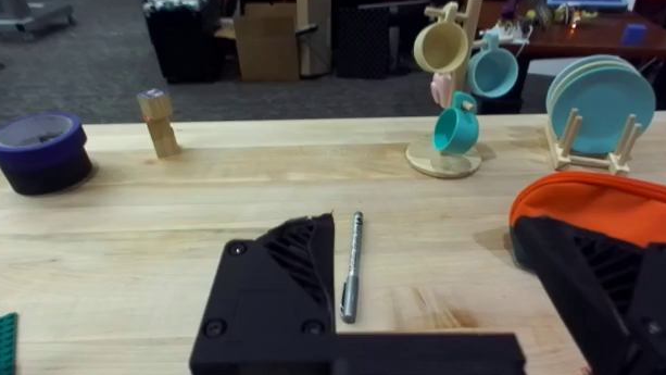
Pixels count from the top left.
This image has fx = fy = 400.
How much farther from the camera is the spot at [155, 67] than the spot at [133, 120]? Looks like 2.6 feet.
Say the depth of the spot at [635, 14]. Somewhere near 5.2 feet.
Determine whether the spot at [461, 98] is positioned at a distance of less than 0.6 feet from the camera. Answer yes or no. no
which one closer to camera, the spot at [288, 26] or the spot at [58, 67]? The spot at [288, 26] is nearer the lens.
Depth of the spot at [448, 265] from the viewer? Estimated at 1.3 feet.
The spot at [133, 120] and the spot at [461, 98]: distance? I get 8.9 feet.
Report the point-to-point distance between the spot at [288, 26] and the spot at [58, 67]. Estimated: 7.1 feet.
